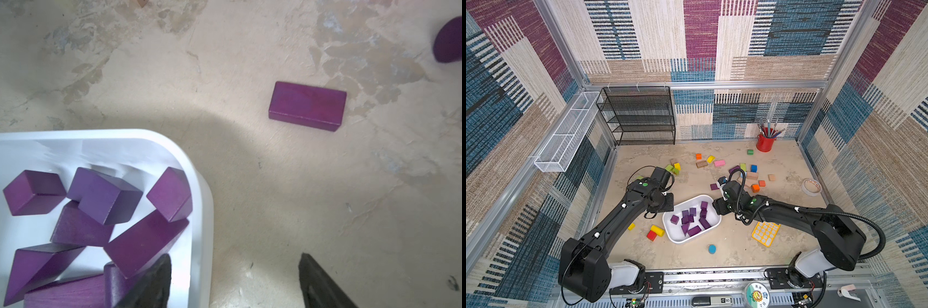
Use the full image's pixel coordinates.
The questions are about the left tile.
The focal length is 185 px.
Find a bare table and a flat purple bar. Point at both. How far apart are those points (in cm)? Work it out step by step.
Bare table: pixel (346, 199), depth ≈ 15.2 cm
Flat purple bar: pixel (308, 106), depth ≈ 15.7 cm
Offset in the image plane ≈ 7.8 cm
Depth offset = 15.7 - 15.2 = 0.5 cm
Straight-line distance = √(offset in the image plane² + depth offset²) = √(7.8² + 0.5²) = 7.8 cm
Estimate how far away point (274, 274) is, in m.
0.151
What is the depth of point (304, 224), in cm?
15.4
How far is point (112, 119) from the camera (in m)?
0.206
